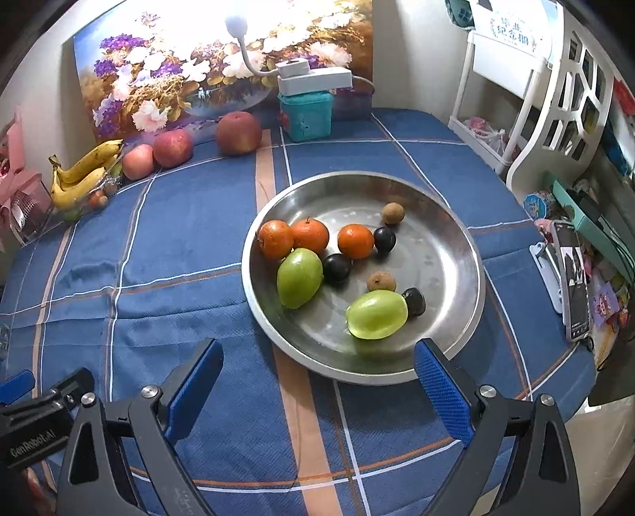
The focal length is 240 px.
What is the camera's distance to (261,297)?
0.665 feet

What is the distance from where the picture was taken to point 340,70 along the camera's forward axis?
11.58 inches

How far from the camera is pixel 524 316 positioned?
0.207m

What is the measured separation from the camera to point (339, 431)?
0.165 m

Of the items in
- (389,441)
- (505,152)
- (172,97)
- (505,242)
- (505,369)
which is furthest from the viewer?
(505,152)

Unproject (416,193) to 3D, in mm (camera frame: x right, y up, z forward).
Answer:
(119, 95, 263)

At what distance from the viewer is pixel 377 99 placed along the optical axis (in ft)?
1.510

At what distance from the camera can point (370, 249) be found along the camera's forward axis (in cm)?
23.2

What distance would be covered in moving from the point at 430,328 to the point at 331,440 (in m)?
0.134

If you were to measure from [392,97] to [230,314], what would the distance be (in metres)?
0.587

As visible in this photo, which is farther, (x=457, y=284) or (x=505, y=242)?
(x=505, y=242)

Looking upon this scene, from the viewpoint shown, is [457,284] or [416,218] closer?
[457,284]

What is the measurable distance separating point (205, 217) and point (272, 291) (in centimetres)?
14.7

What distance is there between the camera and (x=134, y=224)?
28.8 cm

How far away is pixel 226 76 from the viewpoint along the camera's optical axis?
1.018 ft

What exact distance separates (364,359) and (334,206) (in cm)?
17.7

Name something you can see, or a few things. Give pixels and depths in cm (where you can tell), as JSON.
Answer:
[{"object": "white rack", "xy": [556, 111]}, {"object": "teal box", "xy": [306, 115], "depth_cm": 33.3}, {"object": "steel plate", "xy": [449, 238], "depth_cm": 24.4}]

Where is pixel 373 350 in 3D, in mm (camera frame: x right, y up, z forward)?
(50, -68, 201)
